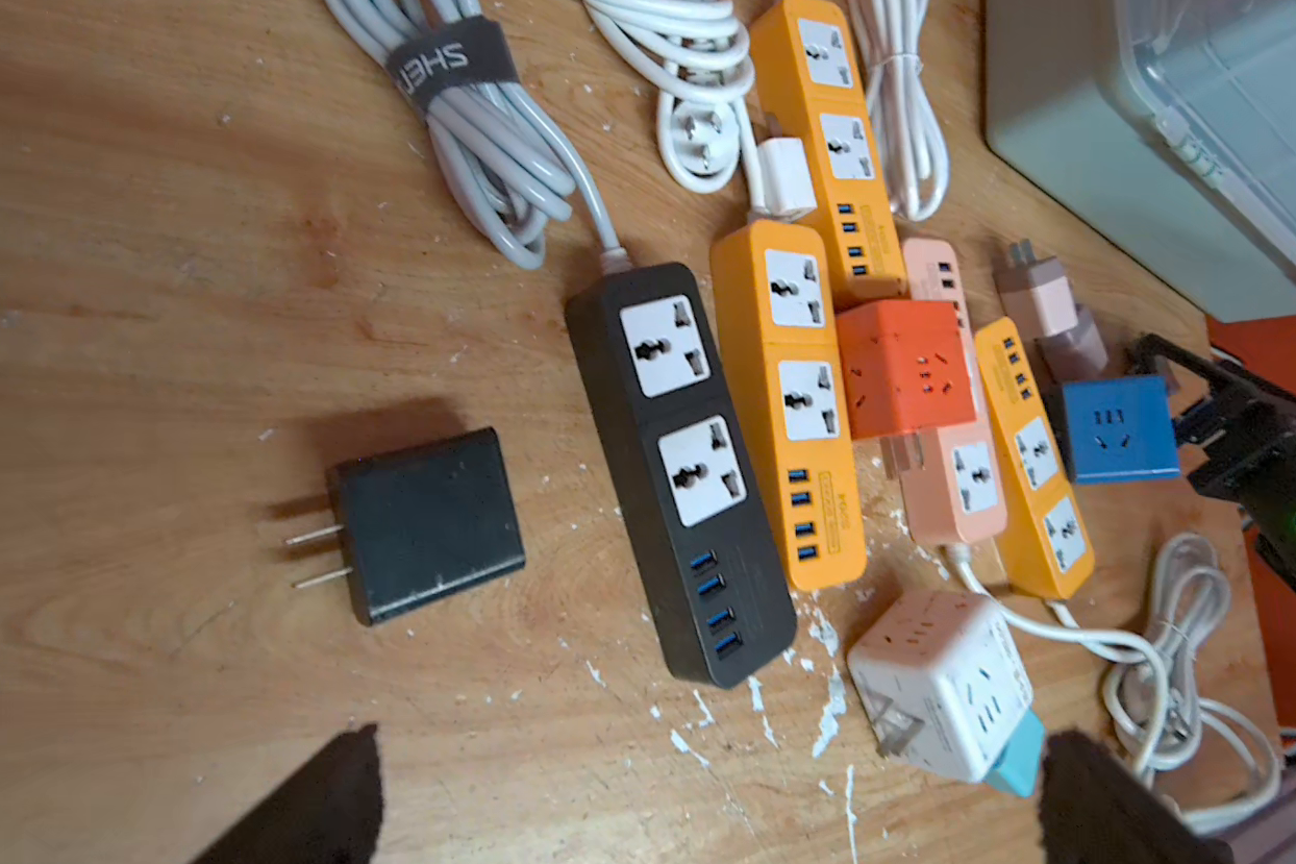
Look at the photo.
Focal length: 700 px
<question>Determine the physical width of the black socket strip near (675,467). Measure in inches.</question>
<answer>It's about 2.1 in across.</answer>
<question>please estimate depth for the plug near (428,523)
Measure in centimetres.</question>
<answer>22.2 cm from the camera.</answer>
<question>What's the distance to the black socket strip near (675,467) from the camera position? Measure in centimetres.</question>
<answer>I'd estimate 27.2 cm.</answer>
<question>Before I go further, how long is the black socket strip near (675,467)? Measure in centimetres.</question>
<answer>Maybe 15.6 cm.</answer>
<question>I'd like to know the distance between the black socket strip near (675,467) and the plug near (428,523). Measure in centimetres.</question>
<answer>My estimate is 9.2 cm.</answer>
